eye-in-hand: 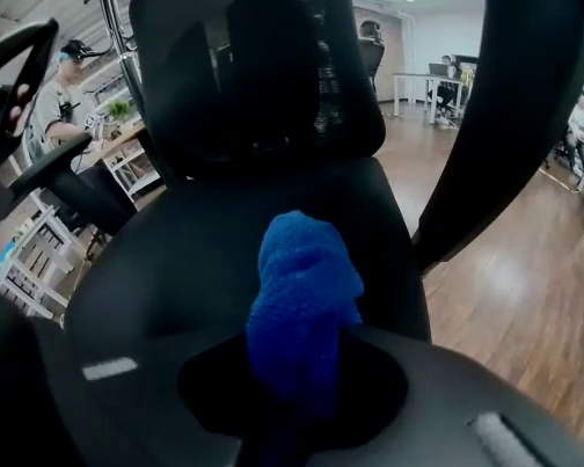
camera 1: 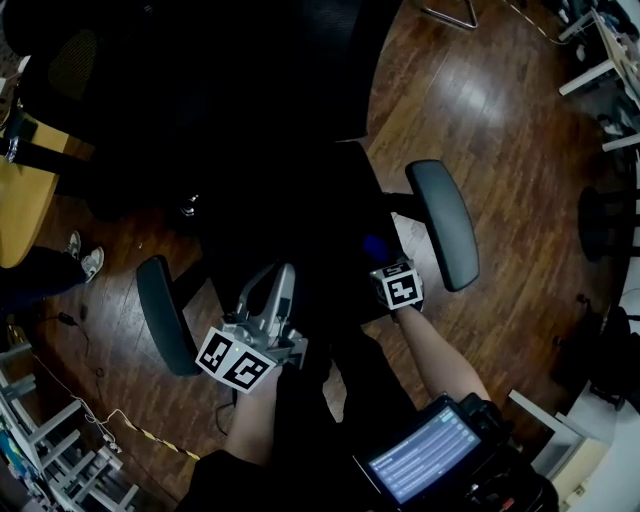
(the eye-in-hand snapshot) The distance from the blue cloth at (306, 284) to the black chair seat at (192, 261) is 19 centimetres.
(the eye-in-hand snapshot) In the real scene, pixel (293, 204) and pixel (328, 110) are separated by 18 centimetres, point to point.
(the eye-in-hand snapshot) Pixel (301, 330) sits 6 centimetres from the camera.
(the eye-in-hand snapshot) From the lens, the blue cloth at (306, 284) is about 6 centimetres away.
